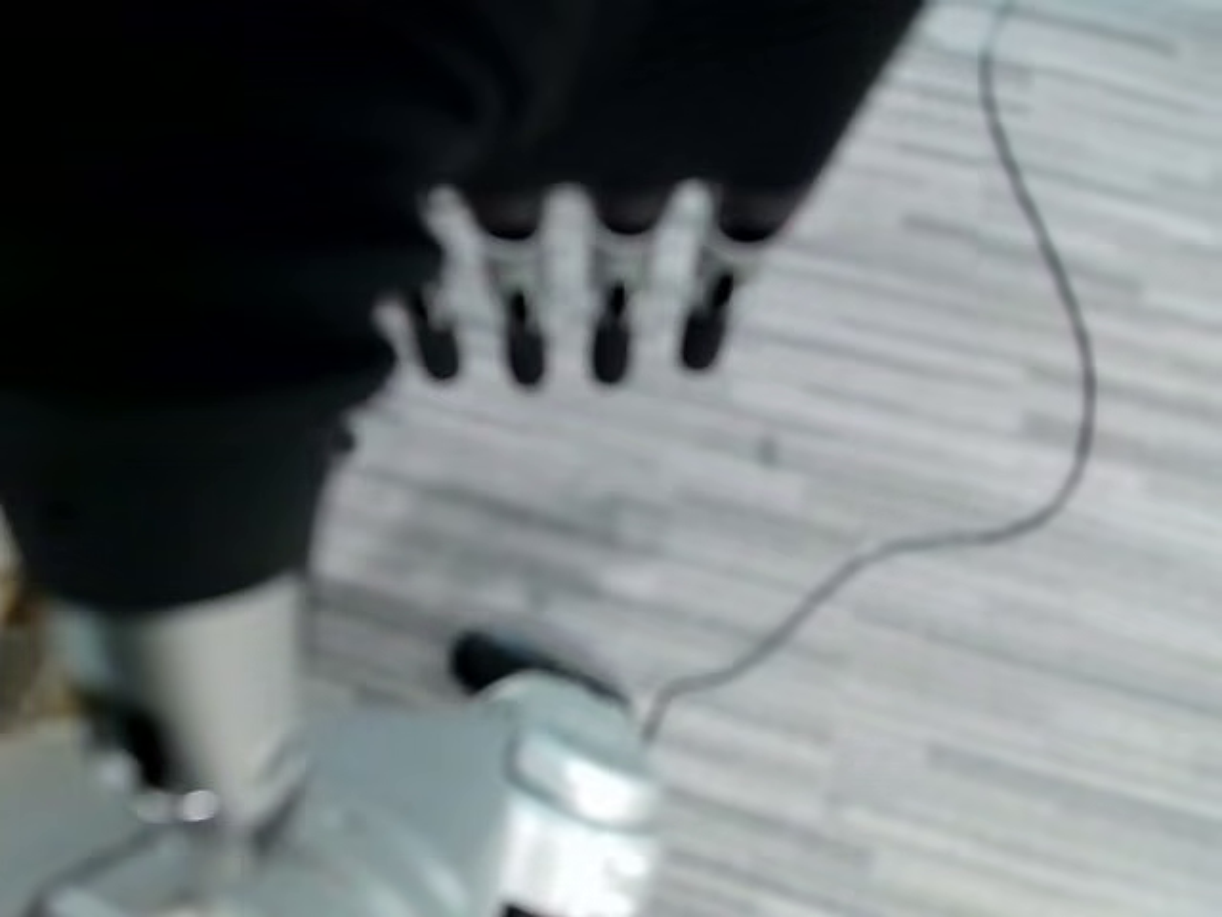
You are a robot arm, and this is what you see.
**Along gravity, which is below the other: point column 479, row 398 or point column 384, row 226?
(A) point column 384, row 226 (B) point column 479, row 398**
B

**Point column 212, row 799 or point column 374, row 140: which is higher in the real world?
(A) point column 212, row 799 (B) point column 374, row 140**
B

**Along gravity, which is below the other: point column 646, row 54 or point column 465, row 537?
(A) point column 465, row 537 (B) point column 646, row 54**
A

